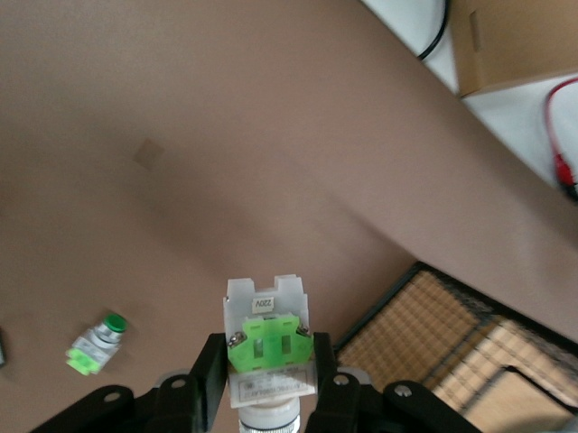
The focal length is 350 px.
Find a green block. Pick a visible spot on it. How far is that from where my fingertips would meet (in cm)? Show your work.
Where the fingertips would meet: pixel (269, 352), depth ≈ 16.4 cm
Green block: pixel (274, 345), depth ≈ 15.5 cm
Forward = object depth - fingertip depth = 15.5 - 16.4 = -0.9 cm
Right of the fingertips ≈ 0.2 cm
Down from the fingertips ≈ -0.7 cm
Total distance = sqrt(forward^2 + right^2 + down^2) = sqrt((-0.9)^2 + 0.2^2 + (-0.7)^2) = 1.2 cm
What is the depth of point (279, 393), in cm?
15.5
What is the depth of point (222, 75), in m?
0.382
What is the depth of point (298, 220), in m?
0.408
